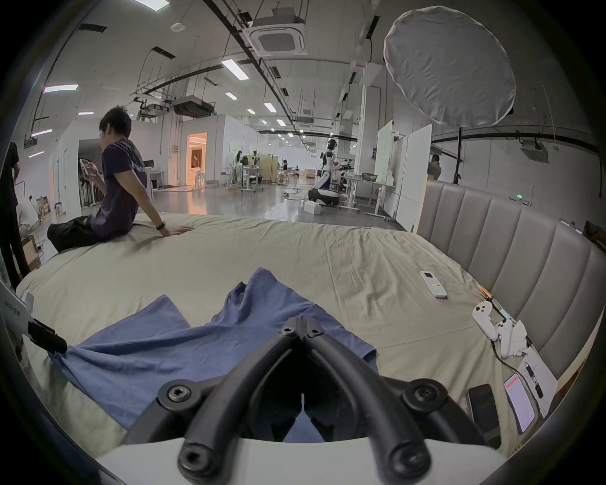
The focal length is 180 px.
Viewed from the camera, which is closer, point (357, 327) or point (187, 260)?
point (357, 327)

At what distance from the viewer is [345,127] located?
19.565ft

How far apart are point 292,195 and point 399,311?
479.9 centimetres

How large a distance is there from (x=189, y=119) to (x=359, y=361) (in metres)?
8.720

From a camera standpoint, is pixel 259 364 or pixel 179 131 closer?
pixel 259 364

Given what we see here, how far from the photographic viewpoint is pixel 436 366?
22.3 cm

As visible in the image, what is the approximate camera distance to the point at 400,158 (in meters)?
3.091

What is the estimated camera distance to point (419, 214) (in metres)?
0.942

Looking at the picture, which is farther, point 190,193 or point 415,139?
point 190,193

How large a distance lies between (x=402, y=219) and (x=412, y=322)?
3081mm

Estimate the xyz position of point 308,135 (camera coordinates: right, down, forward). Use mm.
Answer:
(215, -4107, 6099)

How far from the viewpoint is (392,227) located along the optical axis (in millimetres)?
2996

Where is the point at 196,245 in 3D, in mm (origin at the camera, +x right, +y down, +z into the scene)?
(-407, 9, 605)

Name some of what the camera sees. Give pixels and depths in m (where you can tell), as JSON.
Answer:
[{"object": "shirt", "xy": [164, 354], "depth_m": 0.202}, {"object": "padded headboard", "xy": [507, 245]}, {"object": "white remote", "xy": [433, 284], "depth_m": 0.461}]

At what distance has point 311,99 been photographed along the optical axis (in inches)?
224.44

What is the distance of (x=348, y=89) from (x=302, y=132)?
2472 mm

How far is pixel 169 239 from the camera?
61.9 centimetres

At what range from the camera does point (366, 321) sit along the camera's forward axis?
0.348m
